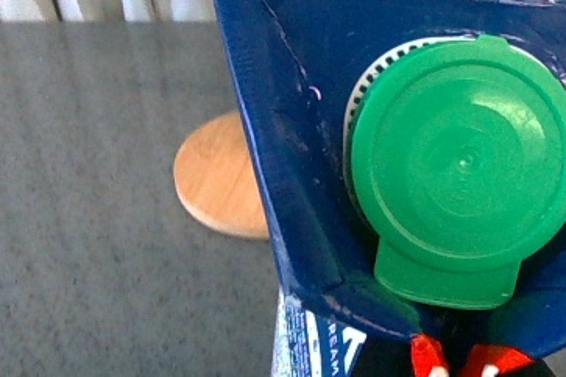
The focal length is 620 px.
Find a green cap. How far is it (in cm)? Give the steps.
Pixel: (468, 136)
Opposite edges: (453, 41), (486, 307)
Apparent size = sqrt((486 - 453)^2 + (307 - 41)^2) = 268 px
True size: about 3.4 cm
Depth = focal length * true size / apparent size = 620 * 3.4 / 268 = 7.9 cm
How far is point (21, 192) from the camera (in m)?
0.388
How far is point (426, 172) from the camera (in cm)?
7.8
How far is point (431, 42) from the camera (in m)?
0.083
